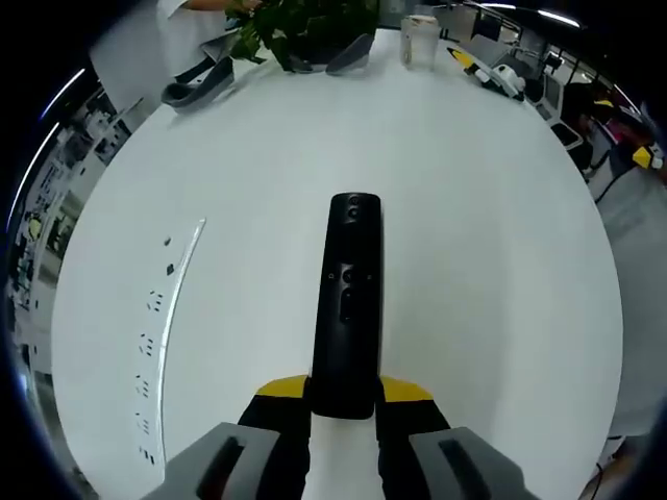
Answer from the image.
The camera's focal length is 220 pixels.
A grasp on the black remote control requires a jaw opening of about 3.6 cm.
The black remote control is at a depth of 11.4 cm.
